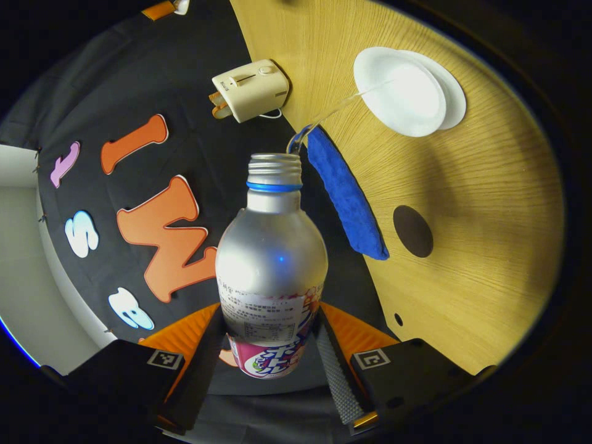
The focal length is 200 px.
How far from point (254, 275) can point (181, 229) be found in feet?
1.647

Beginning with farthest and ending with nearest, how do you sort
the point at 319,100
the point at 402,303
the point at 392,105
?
the point at 402,303
the point at 319,100
the point at 392,105

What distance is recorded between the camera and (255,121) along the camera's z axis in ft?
1.675

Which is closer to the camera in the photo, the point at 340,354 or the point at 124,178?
the point at 340,354

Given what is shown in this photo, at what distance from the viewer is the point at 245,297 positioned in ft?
0.278

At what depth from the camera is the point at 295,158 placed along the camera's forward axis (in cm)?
9.1

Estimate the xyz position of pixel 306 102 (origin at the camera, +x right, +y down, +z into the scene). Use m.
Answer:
(0.035, -0.293, 0.356)

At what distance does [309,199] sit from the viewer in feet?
1.798

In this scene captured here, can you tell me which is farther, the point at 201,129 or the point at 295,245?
the point at 201,129

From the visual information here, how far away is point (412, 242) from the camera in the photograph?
278 millimetres

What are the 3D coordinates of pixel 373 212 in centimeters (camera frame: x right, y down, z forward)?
(15.4, -2.1, 36.9)

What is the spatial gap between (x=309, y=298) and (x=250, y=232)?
48 mm

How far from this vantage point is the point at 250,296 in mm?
84

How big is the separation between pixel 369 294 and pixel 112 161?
97.7cm

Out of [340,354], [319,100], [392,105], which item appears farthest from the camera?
[319,100]

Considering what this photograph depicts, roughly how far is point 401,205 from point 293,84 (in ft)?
1.207

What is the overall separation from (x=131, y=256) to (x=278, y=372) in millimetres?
649

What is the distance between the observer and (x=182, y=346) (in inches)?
2.74

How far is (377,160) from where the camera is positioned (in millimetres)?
269

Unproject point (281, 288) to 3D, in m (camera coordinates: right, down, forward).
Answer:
(-0.006, 0.034, 0.083)

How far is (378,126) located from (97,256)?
0.954m

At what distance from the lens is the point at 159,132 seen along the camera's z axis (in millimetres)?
431

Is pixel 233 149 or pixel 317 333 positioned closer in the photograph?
pixel 317 333
